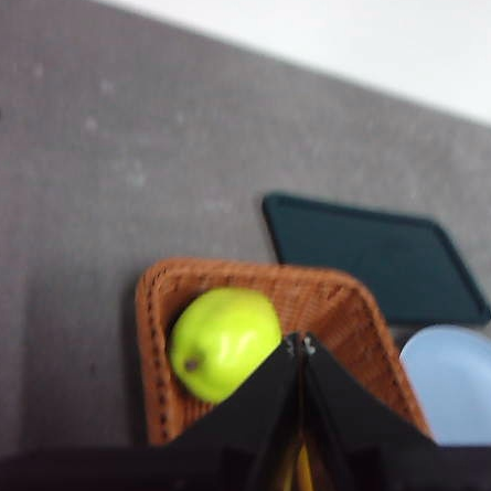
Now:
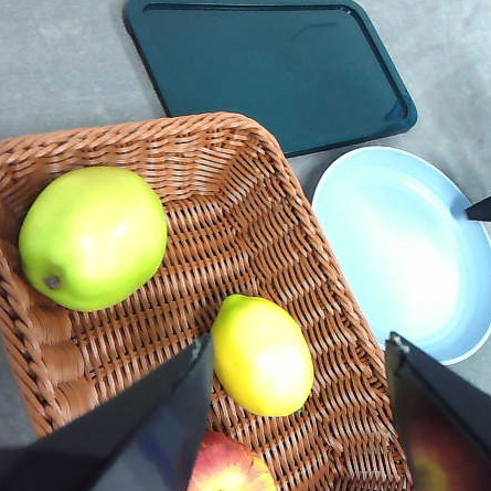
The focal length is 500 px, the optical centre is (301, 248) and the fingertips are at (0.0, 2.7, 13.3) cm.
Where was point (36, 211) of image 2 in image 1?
[192, 309]
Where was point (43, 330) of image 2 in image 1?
[174, 404]
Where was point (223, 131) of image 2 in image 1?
[331, 287]
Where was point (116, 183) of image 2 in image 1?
[253, 298]
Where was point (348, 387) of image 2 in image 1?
out of view
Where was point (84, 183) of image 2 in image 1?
[230, 295]
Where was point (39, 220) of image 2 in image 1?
[194, 314]
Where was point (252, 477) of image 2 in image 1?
out of view
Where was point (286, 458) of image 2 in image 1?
out of view
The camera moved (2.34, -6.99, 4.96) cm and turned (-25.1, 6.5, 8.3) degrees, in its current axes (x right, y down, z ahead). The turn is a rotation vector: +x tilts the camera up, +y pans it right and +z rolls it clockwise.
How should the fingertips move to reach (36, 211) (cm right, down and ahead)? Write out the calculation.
Match in image 1: (192, 309)
Lens distortion: small
Without the rotation = (192, 309) rotated by (25.1, -6.5, -8.3) degrees = (119, 104)
Parallax in y = 104 - 211 = -107 px
Pixels from centre = 104 - 248 = -144 px
Depth = (focal length * move down - pixels from centre * move ahead) / parallax = (500 * (-6.99) - (-144) * 4.96) / (-107) = (-3495 - (-714.24)) / (-107) = -2780.76 / (-107) = 26.0 cm
Right of the camera = (x - centre x) * depth / focal length = (36 - 301) * 26.0 / 500 = -13.8 cm
Down from the camera = (y - centre y) * depth / focal length = (211 - 248) * 26.0 / 500 = -1.9 cm
Offset = (right, down, depth) - fingertips = (-13.8, -1.9, 26.0) - (0.0, 2.7, 13.3) = (-13.8, -4.6, 12.7) cm
Between the fingers? no
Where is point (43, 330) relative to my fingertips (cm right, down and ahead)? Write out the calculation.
Match in image 1: (174, 404)
Lens distortion: small
Without the rotation = (174, 404) rotated by (25.1, -6.5, -8.3) degrees = (126, 202)
Parallax in y = 202 - 330 = -128 px
Pixels from centre = 202 - 248 = -46 px
Depth = (focal length * move down - pixels from centre * move ahead) / parallax = (500 * (-6.99) - (-46) * 4.96) / (-128) = (-3495 - (-228.16)) / (-128) = -3266.84 / (-128) = 25.5 cm
Right of the camera: about -13.0 cm
Down from the camera: about 4.1 cm
Offset = (right, down, depth) - fingertips = (-13.0, 4.1, 25.5) - (0.0, 2.7, 13.3) = (-13.0, 1.4, 12.2) cm
Between the fingers? no
